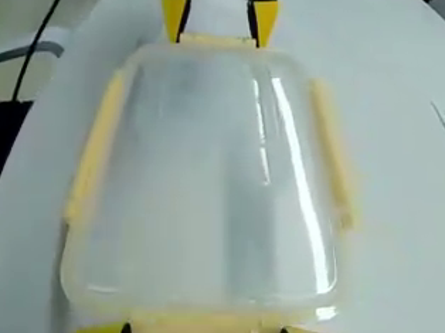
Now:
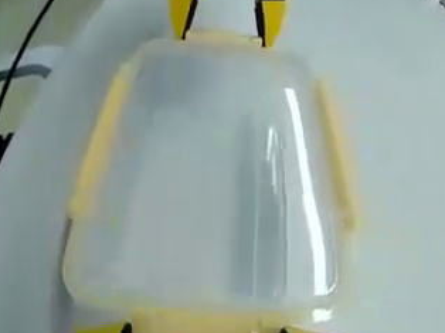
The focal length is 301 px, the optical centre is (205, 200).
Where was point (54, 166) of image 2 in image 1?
[86, 97]
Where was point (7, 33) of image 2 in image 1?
out of view
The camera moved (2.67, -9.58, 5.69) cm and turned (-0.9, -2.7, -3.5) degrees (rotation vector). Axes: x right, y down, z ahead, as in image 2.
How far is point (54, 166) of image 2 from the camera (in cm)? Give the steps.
Match in image 1: (86, 97)
Lens distortion: too large to triangulate
Depth: about 24.7 cm
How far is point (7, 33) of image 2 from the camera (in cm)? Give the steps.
Match in image 1: out of view, so can't triangulate
Depth: about 157.6 cm
